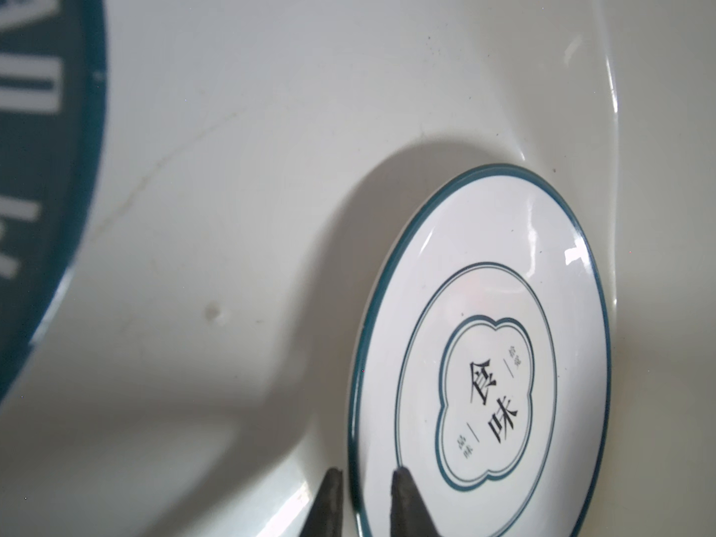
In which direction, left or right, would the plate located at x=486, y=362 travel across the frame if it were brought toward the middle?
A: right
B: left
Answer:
B: left
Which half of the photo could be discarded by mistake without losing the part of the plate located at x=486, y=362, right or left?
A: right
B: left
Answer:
B: left
